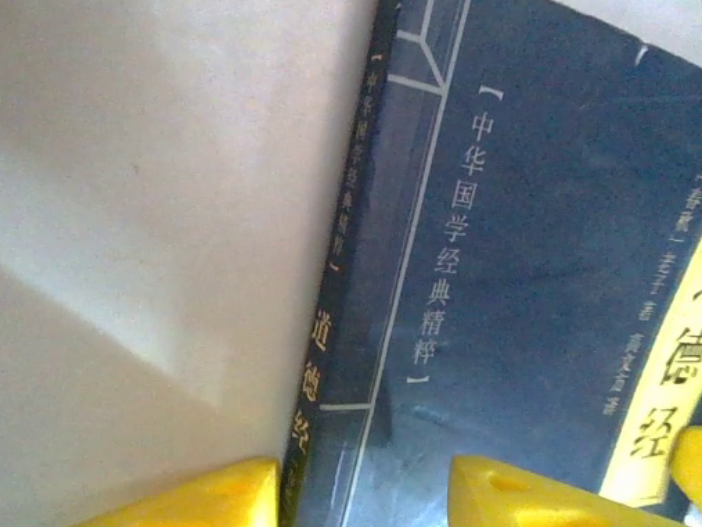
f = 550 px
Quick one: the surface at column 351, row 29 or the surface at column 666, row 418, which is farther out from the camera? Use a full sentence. Of the surface at column 666, row 418 and the surface at column 351, row 29, the one with the larger depth is the surface at column 666, row 418.
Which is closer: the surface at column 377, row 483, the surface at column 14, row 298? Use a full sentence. Between the surface at column 377, row 483 and the surface at column 14, row 298, the one more in the foreground is the surface at column 14, row 298.
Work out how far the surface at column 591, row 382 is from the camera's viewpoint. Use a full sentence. Along the camera's viewing axis, the surface at column 591, row 382 is 113 millimeters out.
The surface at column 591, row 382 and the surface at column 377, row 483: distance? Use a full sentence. As the crow flies, the surface at column 591, row 382 to the surface at column 377, row 483 is 52 millimeters.
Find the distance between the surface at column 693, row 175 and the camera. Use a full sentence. Along the camera's viewing axis, the surface at column 693, row 175 is 104 millimeters out.
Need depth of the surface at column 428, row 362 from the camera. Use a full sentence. As far as I can tell, the surface at column 428, row 362 is 89 millimeters from the camera.
